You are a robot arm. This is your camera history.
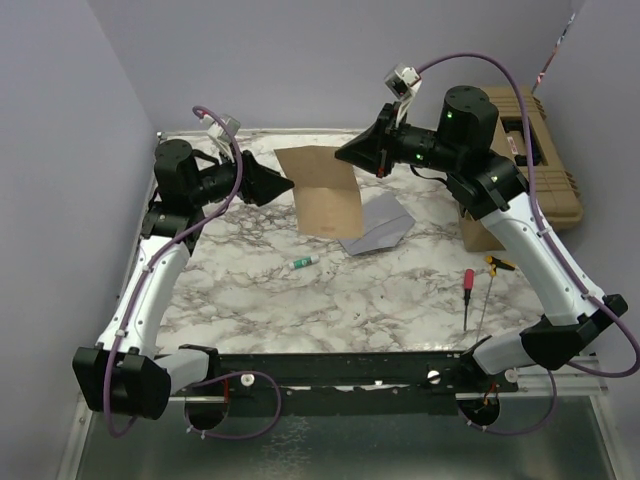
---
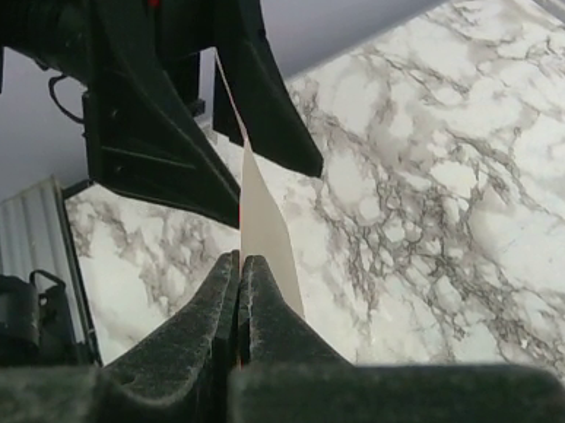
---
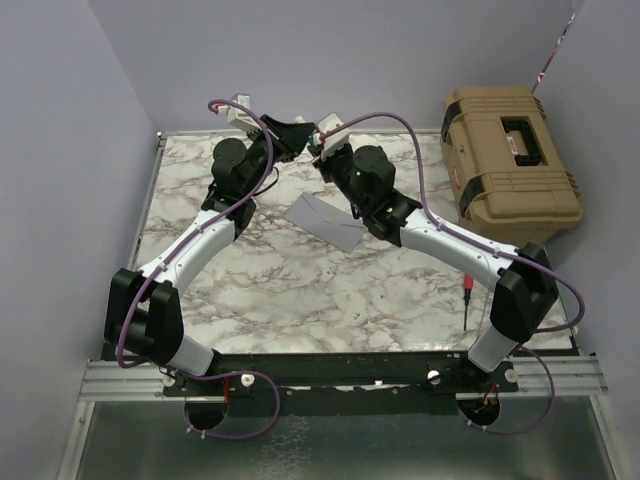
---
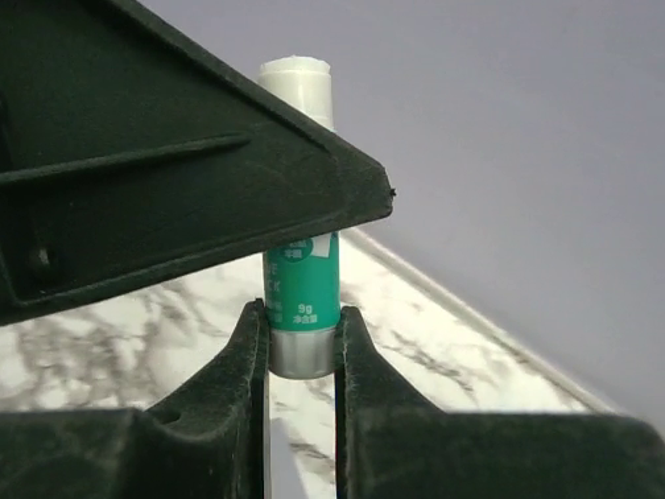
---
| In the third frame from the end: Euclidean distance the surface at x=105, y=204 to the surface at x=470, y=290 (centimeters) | 48 |
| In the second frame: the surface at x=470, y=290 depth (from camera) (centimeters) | 59 |
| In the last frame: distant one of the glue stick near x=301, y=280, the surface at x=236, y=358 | glue stick near x=301, y=280 |
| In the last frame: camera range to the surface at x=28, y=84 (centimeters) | 10 |
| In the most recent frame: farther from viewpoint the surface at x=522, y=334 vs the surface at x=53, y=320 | surface at x=522, y=334 |
